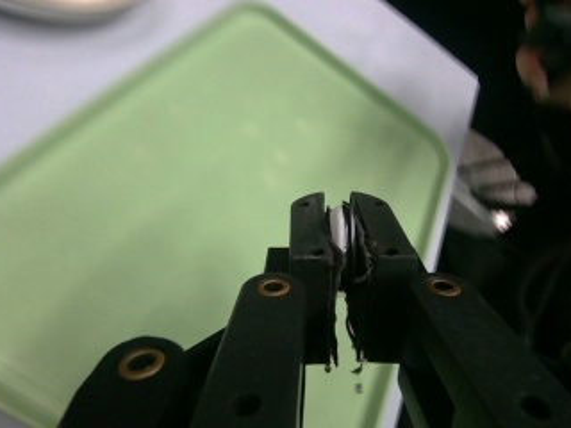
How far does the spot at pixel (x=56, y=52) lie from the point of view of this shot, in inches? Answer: 11.1 inches.
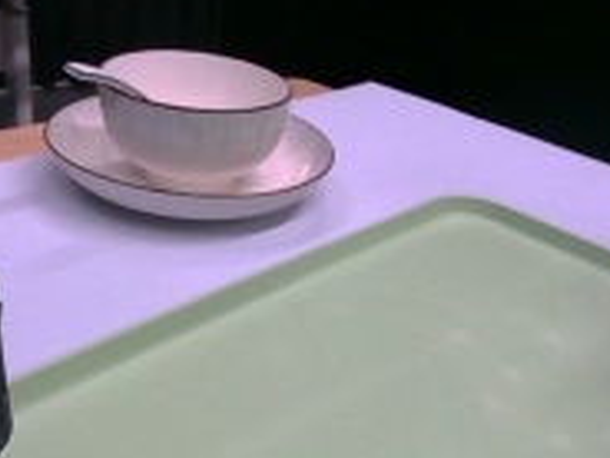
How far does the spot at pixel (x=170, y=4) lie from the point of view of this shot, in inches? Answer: 103.1 inches.
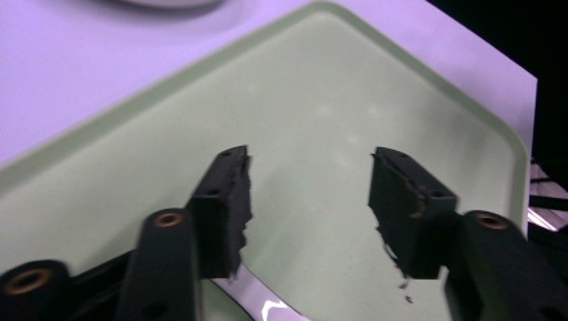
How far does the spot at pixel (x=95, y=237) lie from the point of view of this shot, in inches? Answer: 5.5 inches.
